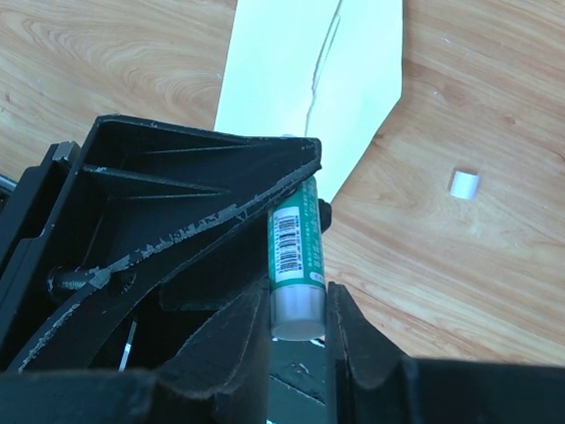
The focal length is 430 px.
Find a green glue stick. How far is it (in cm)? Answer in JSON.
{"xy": [296, 255], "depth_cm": 13.9}
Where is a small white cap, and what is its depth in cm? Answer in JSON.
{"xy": [464, 184], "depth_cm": 35.3}
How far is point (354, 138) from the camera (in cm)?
37.7
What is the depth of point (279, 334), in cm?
9.4
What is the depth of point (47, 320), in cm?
11.5
